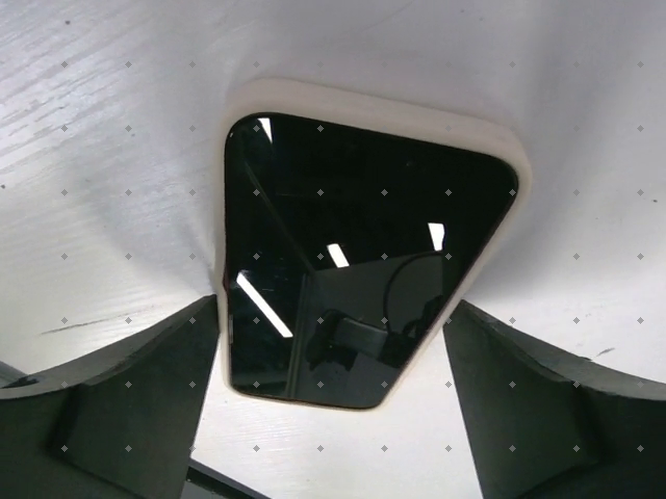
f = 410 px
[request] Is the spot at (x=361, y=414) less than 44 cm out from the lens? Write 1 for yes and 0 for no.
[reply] 1
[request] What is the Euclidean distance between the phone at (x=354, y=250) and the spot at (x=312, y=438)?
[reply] ~18.3 cm
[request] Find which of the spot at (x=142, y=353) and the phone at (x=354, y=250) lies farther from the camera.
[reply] the phone at (x=354, y=250)
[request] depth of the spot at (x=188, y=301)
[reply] ~15.2 cm
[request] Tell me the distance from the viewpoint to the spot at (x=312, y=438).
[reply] ~25.4 cm
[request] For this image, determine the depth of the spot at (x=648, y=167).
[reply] ~9.5 cm
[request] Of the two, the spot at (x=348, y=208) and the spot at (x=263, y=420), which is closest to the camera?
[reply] the spot at (x=348, y=208)
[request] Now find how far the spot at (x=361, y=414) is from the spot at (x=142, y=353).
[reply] ~15.2 cm
